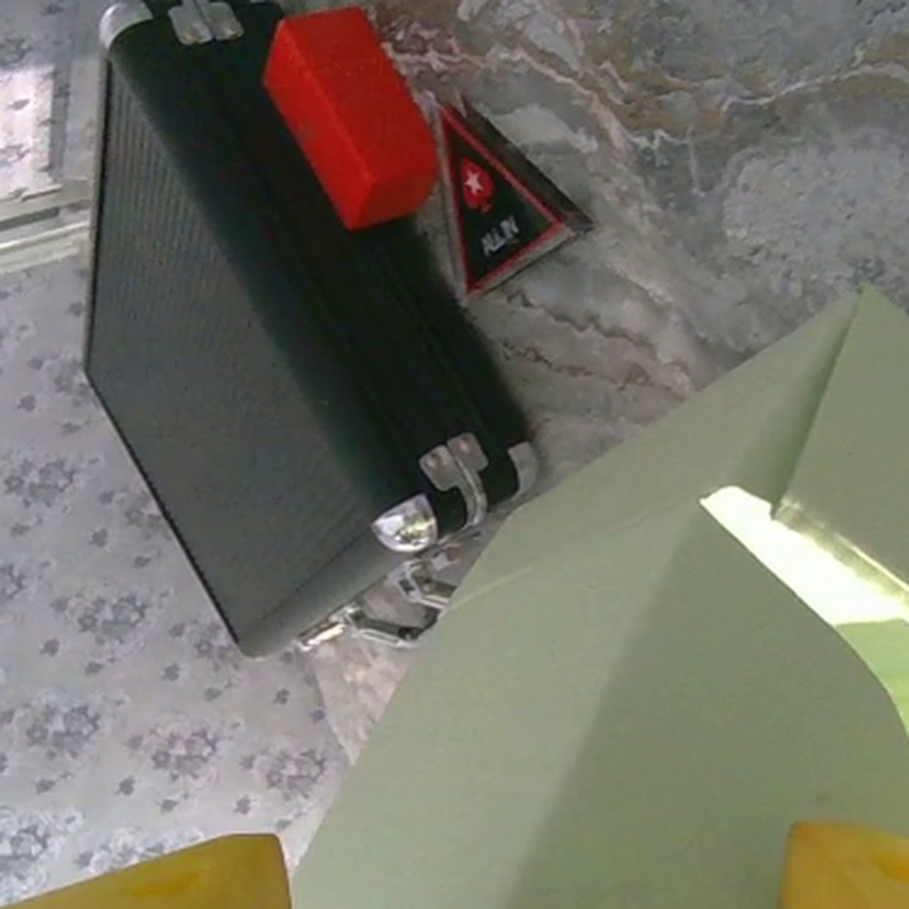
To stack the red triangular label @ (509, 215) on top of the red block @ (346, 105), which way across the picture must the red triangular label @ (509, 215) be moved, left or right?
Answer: left
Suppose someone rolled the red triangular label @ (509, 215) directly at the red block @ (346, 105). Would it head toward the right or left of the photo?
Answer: left
